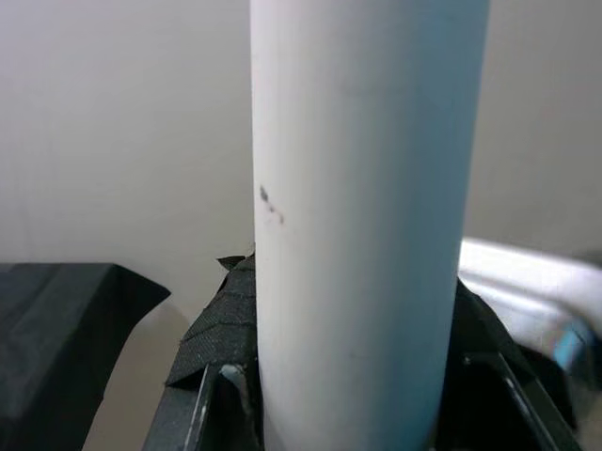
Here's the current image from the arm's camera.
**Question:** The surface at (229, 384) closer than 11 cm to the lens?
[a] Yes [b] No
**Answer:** a

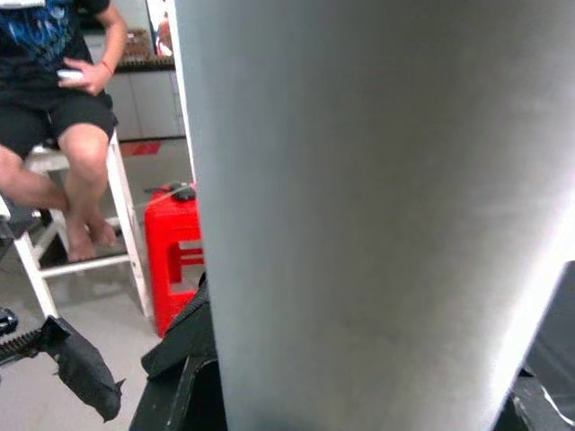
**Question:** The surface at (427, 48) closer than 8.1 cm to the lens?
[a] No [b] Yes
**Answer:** b

